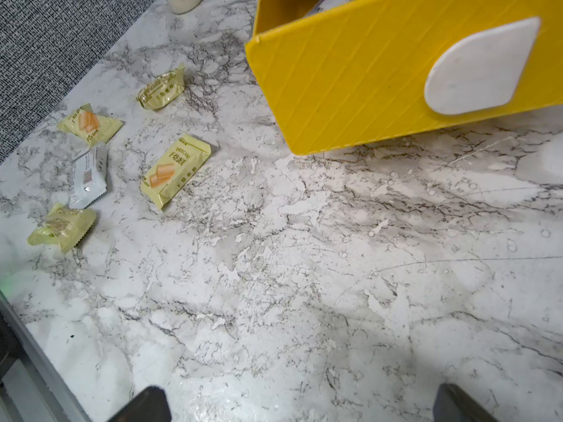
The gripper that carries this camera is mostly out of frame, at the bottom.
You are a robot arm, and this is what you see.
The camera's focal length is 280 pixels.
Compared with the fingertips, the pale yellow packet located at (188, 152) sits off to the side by 12.8 centimetres left.
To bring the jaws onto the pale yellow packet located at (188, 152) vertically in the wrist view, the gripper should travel 3.1 centimetres up.
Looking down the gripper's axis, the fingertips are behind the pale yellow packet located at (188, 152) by 26.5 centimetres.
